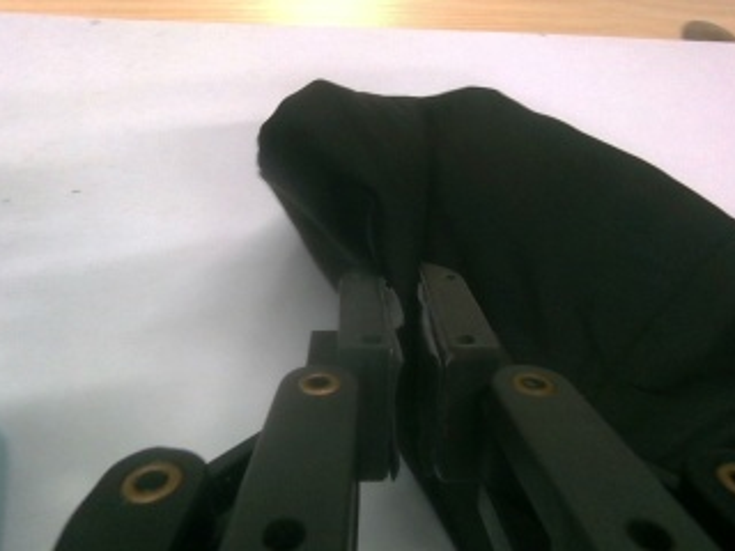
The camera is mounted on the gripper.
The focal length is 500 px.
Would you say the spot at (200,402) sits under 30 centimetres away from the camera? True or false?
true
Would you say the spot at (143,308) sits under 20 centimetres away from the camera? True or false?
true
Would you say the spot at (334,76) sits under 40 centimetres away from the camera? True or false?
true
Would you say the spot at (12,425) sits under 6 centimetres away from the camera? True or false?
false
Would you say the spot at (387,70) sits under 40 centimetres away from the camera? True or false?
true
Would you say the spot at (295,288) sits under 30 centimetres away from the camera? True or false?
true
